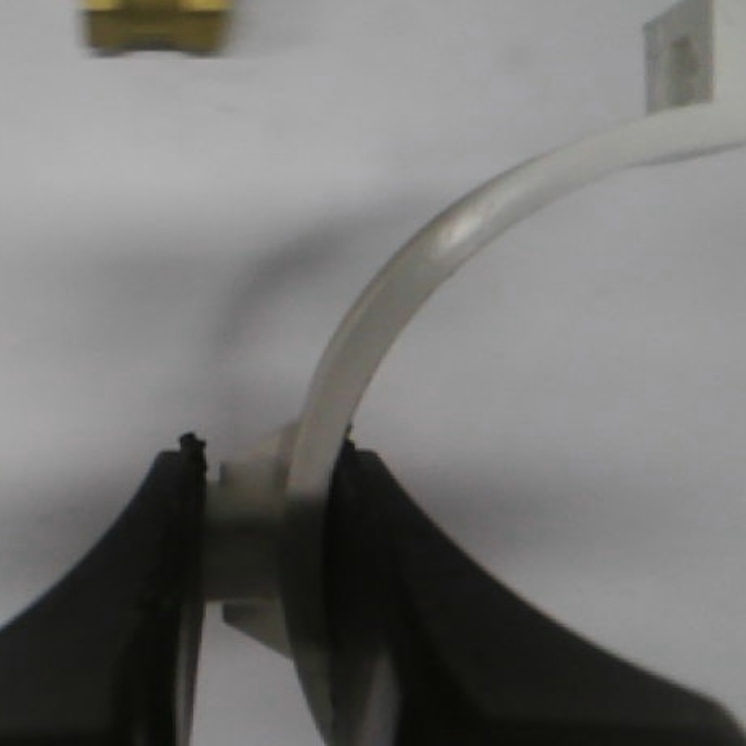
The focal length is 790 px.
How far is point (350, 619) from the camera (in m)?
0.102
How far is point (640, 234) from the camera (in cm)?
22.1
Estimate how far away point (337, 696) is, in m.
0.111
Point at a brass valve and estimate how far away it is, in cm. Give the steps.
Location: (179, 12)
Endpoints: (86, 12), (229, 12)
Apparent size = 229 - 86 = 143 px
True size: about 3.3 cm
Distance from the camera = focal length * true size / apparent size = 790 * 3.3 / 143 = 18.2 cm
